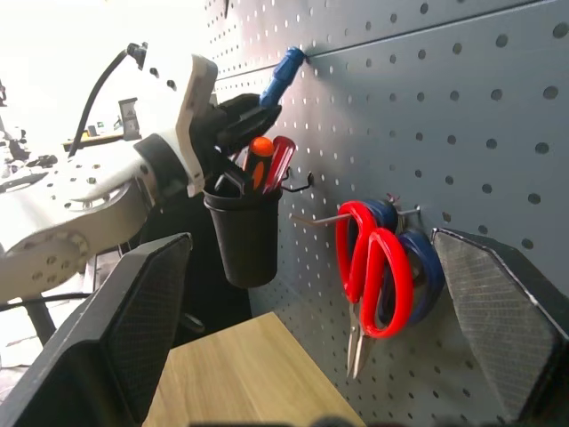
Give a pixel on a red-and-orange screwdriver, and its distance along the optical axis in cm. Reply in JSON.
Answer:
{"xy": [268, 161], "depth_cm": 30.0}

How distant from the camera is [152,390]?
0.075m

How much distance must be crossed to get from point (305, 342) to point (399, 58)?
384 millimetres

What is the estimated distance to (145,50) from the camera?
0.231 metres

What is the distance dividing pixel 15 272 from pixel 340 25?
0.269 m

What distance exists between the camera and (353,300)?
9.88 inches

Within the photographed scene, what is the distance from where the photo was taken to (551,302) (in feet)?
0.212

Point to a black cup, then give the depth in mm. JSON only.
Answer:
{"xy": [245, 236], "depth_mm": 345}

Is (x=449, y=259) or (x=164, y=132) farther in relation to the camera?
(x=164, y=132)

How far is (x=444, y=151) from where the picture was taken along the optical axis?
0.652ft

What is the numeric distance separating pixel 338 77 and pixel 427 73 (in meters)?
0.090

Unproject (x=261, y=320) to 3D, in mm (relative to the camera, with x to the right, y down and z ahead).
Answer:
(-30, 175, 569)

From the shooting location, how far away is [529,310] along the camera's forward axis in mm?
66

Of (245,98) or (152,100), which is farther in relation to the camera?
(245,98)

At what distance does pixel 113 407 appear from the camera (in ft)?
0.212

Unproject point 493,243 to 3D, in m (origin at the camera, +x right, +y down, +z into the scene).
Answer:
(0.051, 0.007, 0.083)

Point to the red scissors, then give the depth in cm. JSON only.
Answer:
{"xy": [378, 277], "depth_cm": 21.7}

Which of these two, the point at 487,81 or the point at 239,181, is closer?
the point at 487,81

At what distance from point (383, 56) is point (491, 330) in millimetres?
195

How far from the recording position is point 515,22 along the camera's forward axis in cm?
15.1
